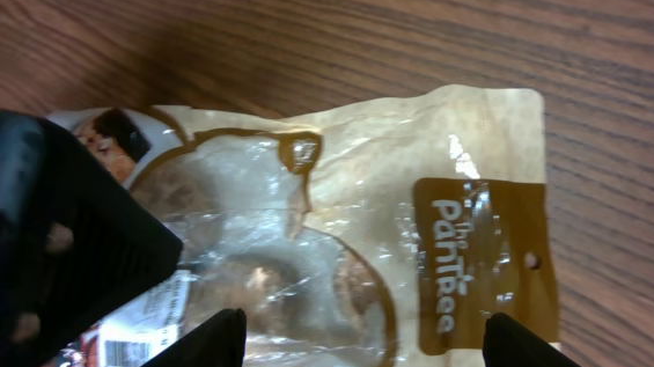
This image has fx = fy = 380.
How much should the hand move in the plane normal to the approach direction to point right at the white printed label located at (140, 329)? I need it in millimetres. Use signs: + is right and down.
(-99, 50)
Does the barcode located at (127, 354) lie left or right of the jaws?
left
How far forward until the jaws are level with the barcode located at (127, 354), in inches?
1.8
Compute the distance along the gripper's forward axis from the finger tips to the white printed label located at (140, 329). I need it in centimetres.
5.0
